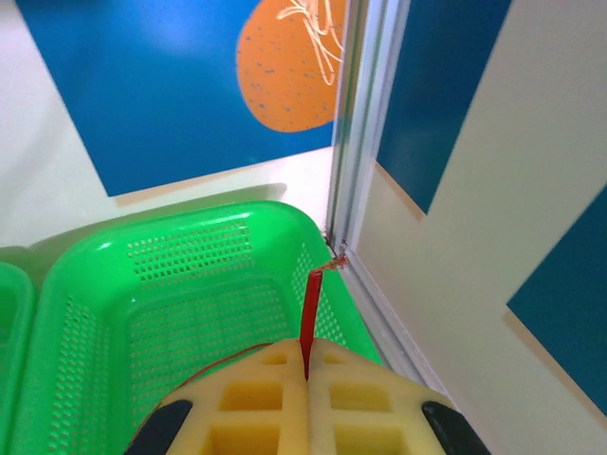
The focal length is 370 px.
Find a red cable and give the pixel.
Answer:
(310, 303)

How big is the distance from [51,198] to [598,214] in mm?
437

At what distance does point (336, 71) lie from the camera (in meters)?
0.377

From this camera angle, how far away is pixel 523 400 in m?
0.315

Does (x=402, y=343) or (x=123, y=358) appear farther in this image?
(x=402, y=343)

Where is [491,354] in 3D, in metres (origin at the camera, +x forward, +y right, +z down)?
(0.337, 0.173, 0.115)

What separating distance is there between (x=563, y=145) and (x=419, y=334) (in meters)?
0.282

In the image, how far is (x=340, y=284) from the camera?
0.346 meters

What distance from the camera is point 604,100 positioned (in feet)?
0.661

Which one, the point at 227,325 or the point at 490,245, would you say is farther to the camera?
the point at 227,325

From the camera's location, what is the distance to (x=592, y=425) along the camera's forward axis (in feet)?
0.853

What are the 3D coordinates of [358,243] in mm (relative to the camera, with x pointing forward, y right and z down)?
(538, 81, 23)

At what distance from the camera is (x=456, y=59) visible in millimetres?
286

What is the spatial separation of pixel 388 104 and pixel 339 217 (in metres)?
0.173

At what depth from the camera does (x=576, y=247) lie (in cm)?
23.7

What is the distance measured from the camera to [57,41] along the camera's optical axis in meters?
0.269

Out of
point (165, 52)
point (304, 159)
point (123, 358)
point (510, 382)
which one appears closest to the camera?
point (165, 52)

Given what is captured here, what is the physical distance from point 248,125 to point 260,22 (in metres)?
0.099
